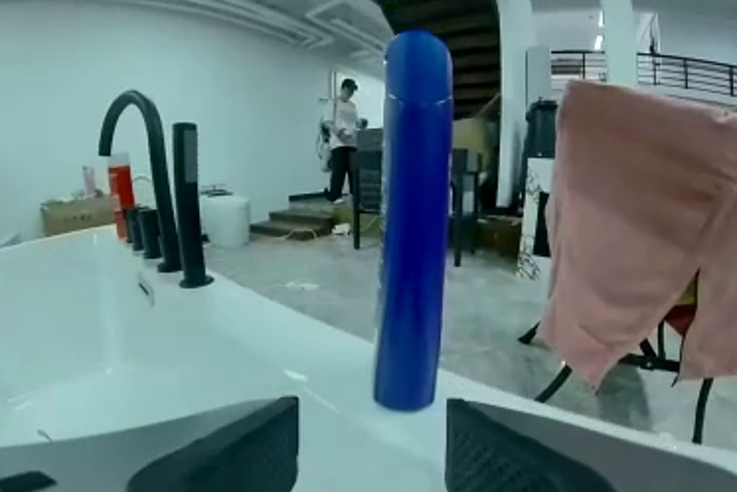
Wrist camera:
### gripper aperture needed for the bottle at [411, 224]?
It's about 2.8 cm across.

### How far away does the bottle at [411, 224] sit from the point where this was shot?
I'd say 12.5 cm.

